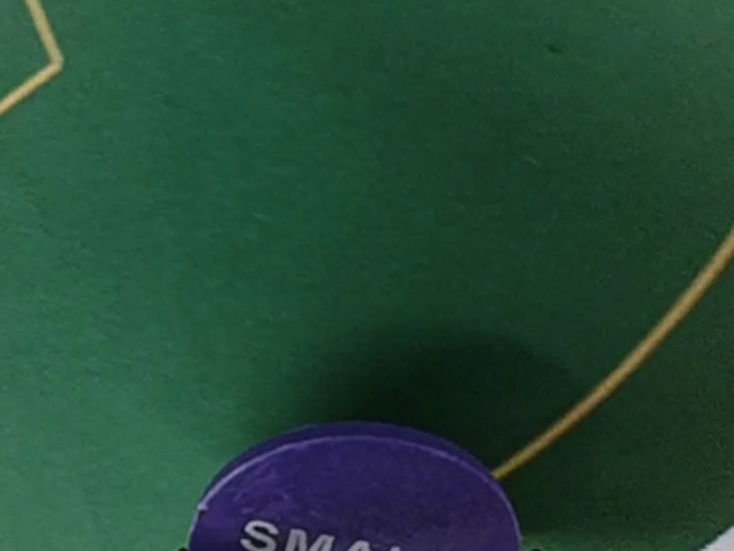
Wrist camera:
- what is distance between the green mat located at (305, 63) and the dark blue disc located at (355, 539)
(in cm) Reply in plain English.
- roughly 6.6 cm
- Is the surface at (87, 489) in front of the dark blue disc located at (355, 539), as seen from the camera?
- No.
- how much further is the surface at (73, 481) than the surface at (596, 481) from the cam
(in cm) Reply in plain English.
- About 2.2 cm further away.
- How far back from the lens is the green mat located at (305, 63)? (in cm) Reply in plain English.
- Close to 9.3 cm.
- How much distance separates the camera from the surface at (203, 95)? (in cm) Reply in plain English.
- The camera is 9.7 cm from the surface at (203, 95).
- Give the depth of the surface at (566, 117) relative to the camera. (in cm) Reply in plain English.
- Close to 8.8 cm.
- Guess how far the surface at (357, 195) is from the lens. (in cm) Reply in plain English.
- Close to 9.7 cm.
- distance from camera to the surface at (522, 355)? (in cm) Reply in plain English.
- It's about 9.8 cm away.
